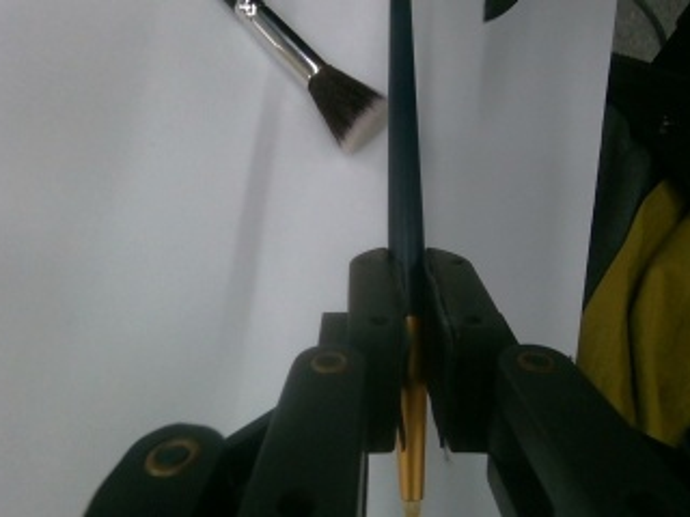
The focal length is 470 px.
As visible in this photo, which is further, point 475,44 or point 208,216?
point 475,44

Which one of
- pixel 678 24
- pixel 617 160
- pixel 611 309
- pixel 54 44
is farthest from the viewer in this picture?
pixel 678 24

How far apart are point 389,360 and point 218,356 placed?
0.11 metres

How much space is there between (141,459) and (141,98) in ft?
0.55

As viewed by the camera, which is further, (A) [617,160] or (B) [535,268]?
(A) [617,160]

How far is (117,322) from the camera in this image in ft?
0.56

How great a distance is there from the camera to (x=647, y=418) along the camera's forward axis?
0.22 metres

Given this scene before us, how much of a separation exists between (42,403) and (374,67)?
0.18 m

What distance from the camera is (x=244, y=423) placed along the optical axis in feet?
0.55

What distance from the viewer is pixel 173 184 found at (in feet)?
0.60

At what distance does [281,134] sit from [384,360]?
0.441 feet

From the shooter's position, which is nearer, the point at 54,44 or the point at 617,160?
the point at 54,44

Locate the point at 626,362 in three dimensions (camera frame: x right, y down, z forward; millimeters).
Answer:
(144, 54, 233)

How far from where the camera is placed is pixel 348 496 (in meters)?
0.05

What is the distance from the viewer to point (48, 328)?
170mm

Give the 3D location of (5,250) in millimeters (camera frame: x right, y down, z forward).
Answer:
(-123, -3, 173)

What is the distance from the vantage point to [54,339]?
169 millimetres

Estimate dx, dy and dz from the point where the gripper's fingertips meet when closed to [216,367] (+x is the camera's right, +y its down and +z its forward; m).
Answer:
(-0.060, 0.032, 0.057)

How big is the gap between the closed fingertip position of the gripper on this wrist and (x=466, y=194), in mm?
90

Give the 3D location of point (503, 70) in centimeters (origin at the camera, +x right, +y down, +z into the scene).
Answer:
(6.9, -8.2, 20.0)

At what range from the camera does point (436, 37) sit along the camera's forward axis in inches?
7.89

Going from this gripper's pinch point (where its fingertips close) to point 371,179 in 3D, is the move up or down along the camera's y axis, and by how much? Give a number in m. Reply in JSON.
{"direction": "up", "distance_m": 0.039}

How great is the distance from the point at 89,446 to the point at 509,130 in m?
0.20

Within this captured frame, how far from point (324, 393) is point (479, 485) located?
0.13m

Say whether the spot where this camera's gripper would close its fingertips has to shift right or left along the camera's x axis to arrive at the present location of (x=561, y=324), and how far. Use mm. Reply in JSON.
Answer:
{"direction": "right", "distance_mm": 71}

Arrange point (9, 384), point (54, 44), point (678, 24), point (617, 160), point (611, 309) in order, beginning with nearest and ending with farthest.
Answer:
point (9, 384)
point (54, 44)
point (611, 309)
point (617, 160)
point (678, 24)

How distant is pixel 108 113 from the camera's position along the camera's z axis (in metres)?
0.18
